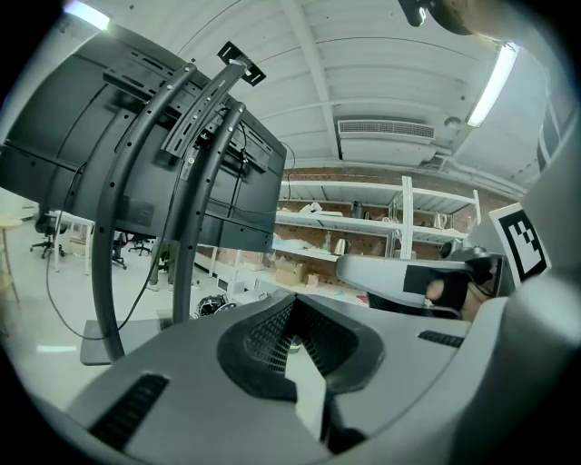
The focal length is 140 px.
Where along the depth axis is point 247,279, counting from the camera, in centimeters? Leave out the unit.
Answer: 240.4
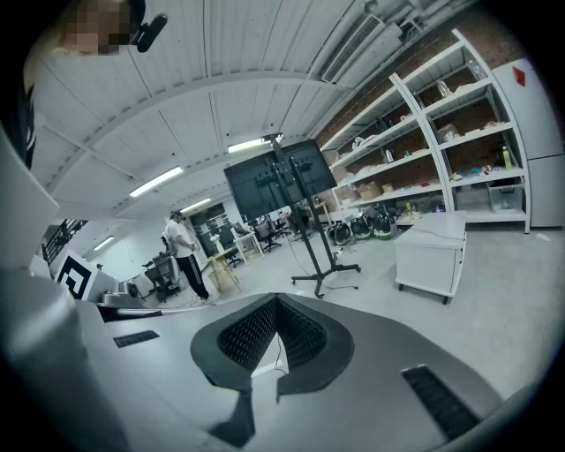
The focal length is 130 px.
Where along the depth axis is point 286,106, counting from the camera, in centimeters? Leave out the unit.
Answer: 217.8
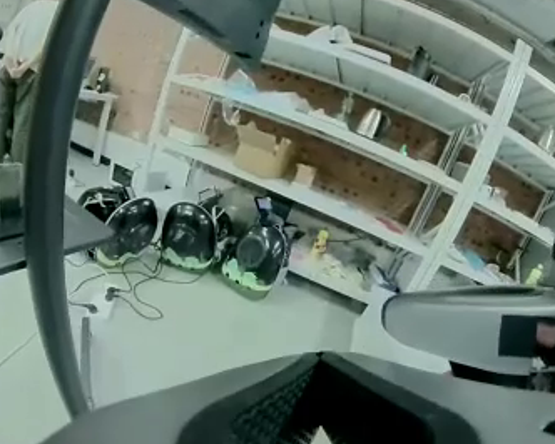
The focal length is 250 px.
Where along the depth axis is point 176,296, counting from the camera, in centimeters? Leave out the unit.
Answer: 121.6
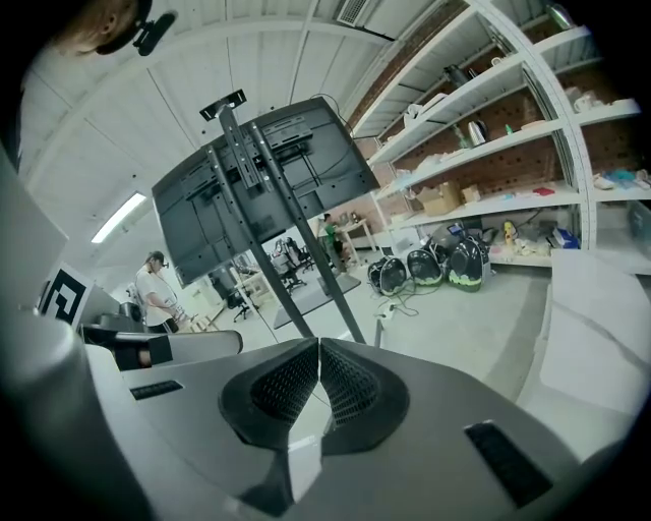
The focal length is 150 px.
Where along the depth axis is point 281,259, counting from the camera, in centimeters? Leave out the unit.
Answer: 328.6
